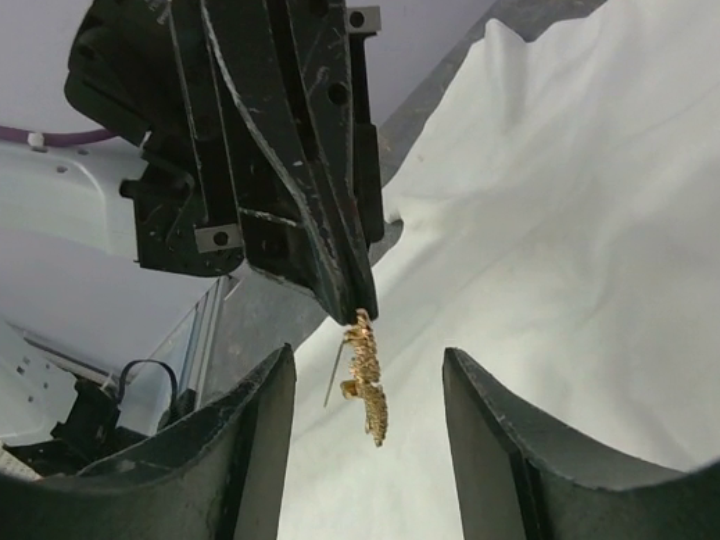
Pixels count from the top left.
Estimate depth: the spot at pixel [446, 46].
0.630m, roughly.
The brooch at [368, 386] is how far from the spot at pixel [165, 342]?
About 0.812m apart.
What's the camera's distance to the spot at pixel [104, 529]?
It's 0.048m away.
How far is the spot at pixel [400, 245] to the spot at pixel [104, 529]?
Looks like 0.392m.
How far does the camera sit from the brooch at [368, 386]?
It's roughly 0.143m from the lens.
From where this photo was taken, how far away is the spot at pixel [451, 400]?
About 0.133m.
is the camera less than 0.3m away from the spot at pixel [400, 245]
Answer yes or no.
no
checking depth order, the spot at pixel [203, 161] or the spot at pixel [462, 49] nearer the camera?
Looks like the spot at pixel [203, 161].
